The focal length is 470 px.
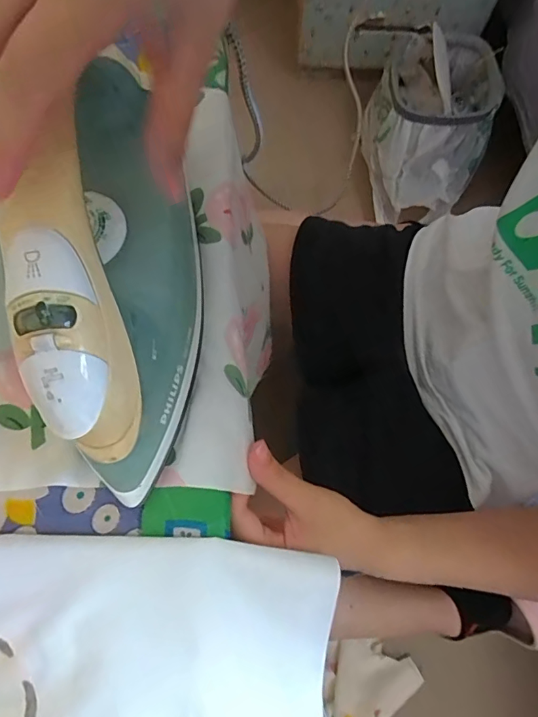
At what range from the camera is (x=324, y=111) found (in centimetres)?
85.8

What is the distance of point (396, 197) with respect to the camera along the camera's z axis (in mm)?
838

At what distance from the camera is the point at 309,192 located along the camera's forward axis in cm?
90.0

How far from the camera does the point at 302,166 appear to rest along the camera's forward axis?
2.880 ft

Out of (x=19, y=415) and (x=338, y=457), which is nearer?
(x=19, y=415)

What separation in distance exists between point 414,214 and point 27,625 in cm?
82.1

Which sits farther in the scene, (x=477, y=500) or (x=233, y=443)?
(x=477, y=500)

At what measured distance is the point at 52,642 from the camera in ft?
0.743

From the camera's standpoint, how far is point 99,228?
232 mm

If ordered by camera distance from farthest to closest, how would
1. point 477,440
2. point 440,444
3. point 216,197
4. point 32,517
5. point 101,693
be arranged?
point 440,444, point 477,440, point 216,197, point 32,517, point 101,693

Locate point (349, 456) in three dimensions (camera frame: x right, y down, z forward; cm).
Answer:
(8.3, 10.0, 47.8)

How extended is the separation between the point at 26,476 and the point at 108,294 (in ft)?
0.426

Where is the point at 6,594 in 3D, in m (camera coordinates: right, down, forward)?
(-0.130, 0.117, 0.232)

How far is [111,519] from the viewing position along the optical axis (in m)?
0.257

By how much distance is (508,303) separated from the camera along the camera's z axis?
1.264 feet

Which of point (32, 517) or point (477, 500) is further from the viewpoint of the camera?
point (477, 500)

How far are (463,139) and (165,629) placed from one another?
87.7 centimetres

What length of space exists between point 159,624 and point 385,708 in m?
0.598

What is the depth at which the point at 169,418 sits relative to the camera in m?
0.253

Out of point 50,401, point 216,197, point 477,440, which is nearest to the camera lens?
point 50,401

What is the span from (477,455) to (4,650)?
36.0 centimetres

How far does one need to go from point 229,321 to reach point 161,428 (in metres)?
0.082

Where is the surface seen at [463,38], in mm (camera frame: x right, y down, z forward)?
(348, -571, 834)
